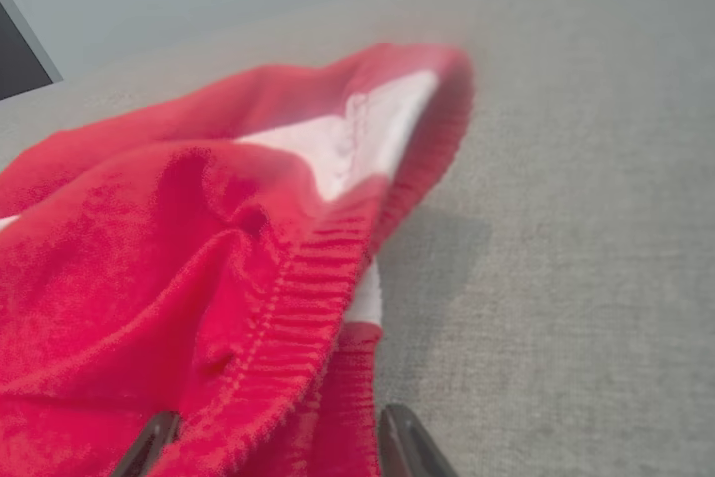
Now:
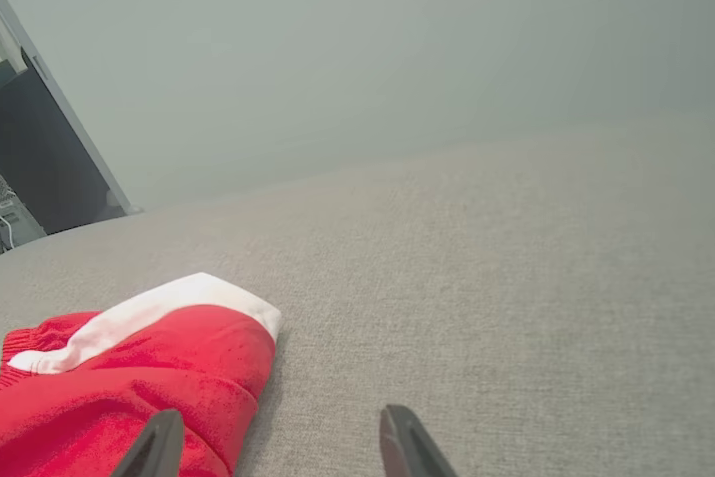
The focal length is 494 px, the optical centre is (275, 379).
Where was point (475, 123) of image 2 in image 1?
out of view
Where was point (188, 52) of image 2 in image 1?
out of view
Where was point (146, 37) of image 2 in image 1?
out of view
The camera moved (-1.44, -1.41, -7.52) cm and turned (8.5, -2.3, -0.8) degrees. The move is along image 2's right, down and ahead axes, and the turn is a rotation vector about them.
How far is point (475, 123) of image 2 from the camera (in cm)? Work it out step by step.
Match in image 1: out of view, so can't triangulate
Estimated depth ≈ 59.0 cm
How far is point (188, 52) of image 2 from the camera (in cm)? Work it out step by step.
Match in image 1: out of view, so can't triangulate
Estimated depth ≈ 65.2 cm
